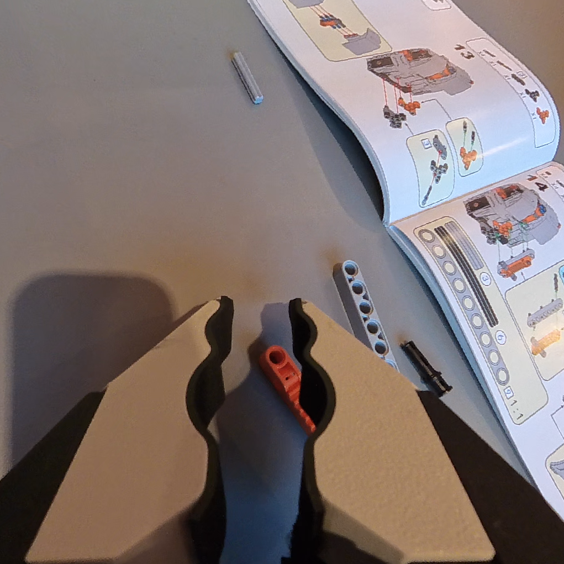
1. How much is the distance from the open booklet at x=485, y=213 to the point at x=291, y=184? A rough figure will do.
The distance of the open booklet at x=485, y=213 from the point at x=291, y=184 is about 9 centimetres.
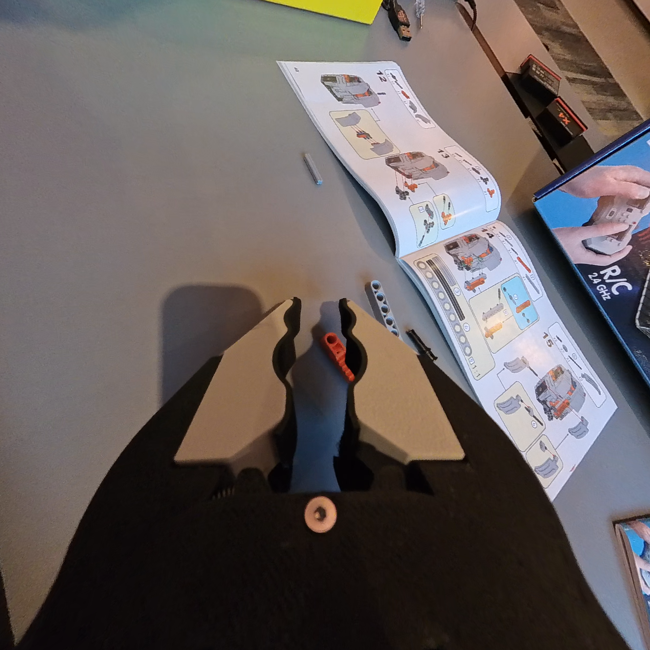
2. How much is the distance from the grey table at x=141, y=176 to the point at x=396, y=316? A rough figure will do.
The distance of the grey table at x=141, y=176 from the point at x=396, y=316 is about 17 centimetres.
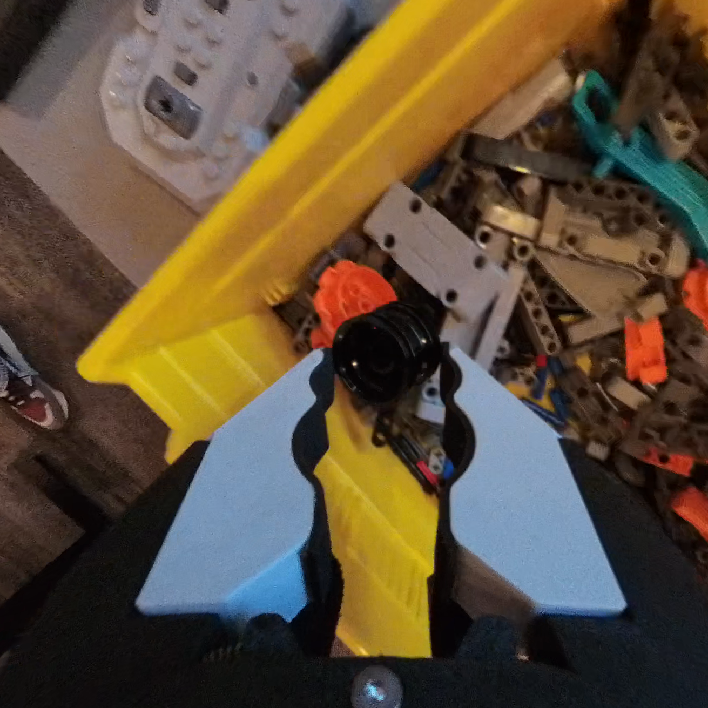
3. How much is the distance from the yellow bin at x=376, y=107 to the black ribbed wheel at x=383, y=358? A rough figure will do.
The distance of the yellow bin at x=376, y=107 from the black ribbed wheel at x=383, y=358 is about 7 centimetres.
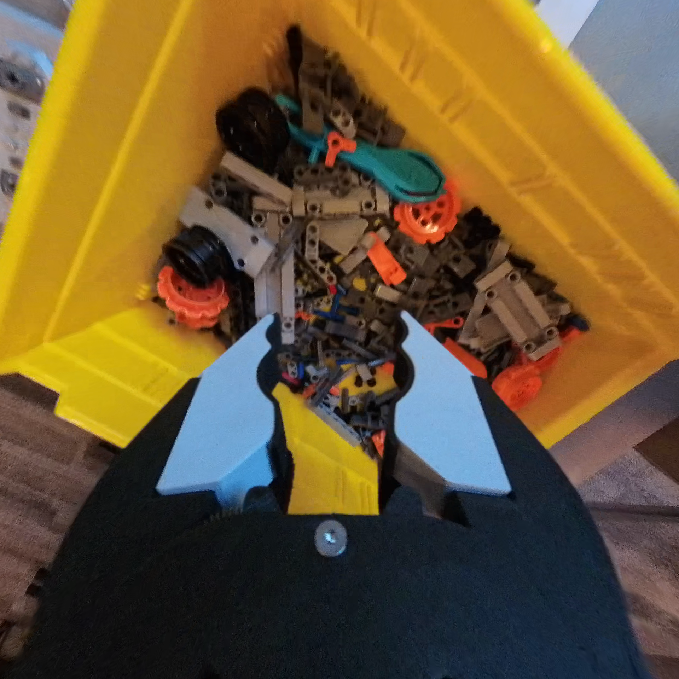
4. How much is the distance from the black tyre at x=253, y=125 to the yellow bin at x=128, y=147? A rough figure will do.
The distance of the black tyre at x=253, y=125 from the yellow bin at x=128, y=147 is about 5 centimetres.
